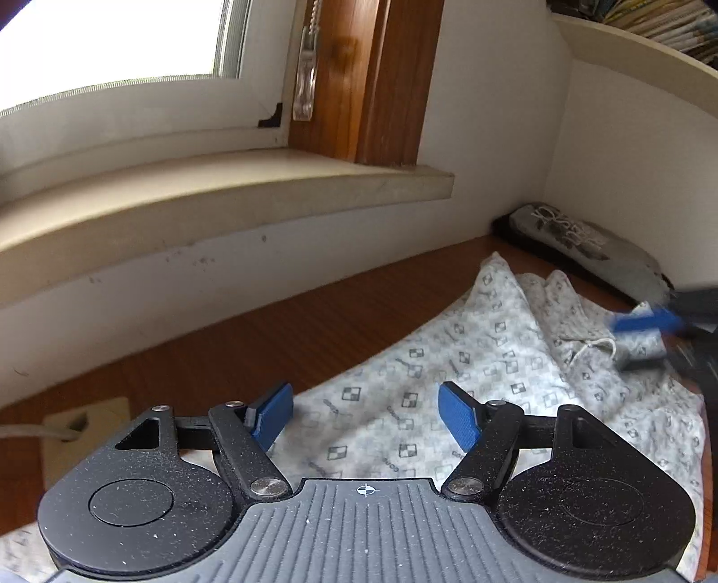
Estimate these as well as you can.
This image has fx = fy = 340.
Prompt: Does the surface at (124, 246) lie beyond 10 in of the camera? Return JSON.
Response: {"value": false}

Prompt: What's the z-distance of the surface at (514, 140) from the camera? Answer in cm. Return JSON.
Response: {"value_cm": 47.2}

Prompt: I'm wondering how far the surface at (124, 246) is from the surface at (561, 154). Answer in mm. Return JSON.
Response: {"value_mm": 865}

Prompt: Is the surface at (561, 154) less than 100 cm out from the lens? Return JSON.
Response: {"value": true}

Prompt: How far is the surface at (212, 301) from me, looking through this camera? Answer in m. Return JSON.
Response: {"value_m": 0.232}

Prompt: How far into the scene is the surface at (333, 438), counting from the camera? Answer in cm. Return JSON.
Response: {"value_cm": 16.0}

